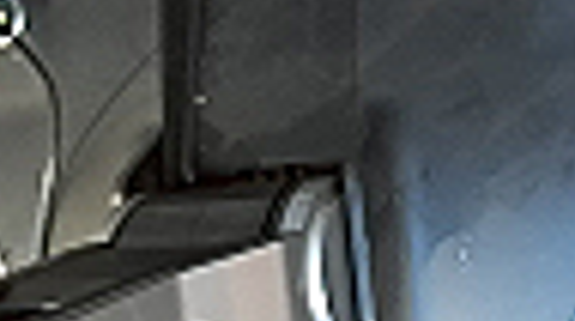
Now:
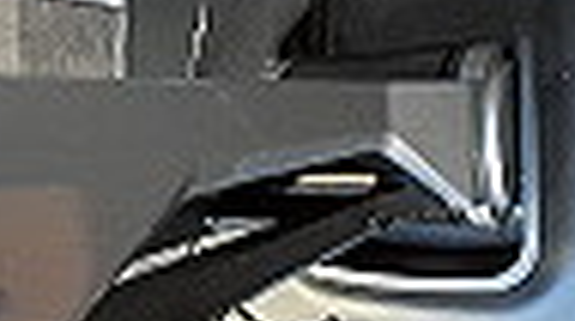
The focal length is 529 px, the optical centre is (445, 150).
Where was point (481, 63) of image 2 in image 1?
[306, 205]
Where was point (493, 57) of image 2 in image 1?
[318, 197]
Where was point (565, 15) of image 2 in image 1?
[396, 140]
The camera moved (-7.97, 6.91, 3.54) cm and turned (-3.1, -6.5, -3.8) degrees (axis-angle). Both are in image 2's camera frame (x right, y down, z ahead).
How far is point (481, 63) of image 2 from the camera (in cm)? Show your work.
Match in image 1: (306, 205)
Lens distortion: small
Without the rotation = (306, 205) rotated by (3.1, 6.5, 3.8) degrees = (367, 168)
Disparity in x = 367 - 481 = -114 px
Pixels from centre = 367 - 445 = -78 px
Depth = (focal length * move right - pixels from centre * move ahead) / disparity = (529 * (-7.97) - (-78) * 3.54) / (-114) = (-4216.13 - (-276.12)) / (-114) = -3940.01 / (-114) = 34.6 cm
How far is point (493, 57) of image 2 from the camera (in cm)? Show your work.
Match in image 1: (318, 197)
Lens distortion: small
Without the rotation = (318, 197) rotated by (3.1, 6.5, 3.8) degrees = (378, 161)
Disparity in x = 378 - 493 = -115 px
Pixels from centre = 378 - 445 = -67 px
Depth = (focal length * move right - pixels from centre * move ahead) / disparity = (529 * (-7.97) - (-67) * 3.54) / (-115) = (-4216.13 - (-237.18)) / (-115) = -3978.95 / (-115) = 34.6 cm
